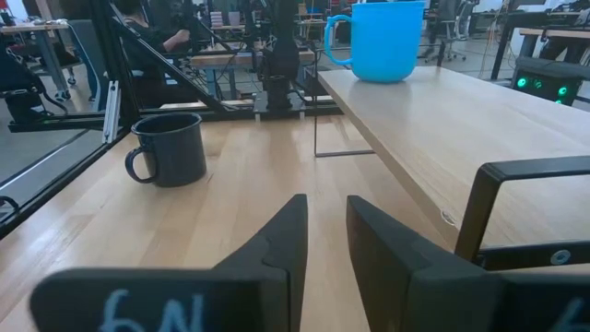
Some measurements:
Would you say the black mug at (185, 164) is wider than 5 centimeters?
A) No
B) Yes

B

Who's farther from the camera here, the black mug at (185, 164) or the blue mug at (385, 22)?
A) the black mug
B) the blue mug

A

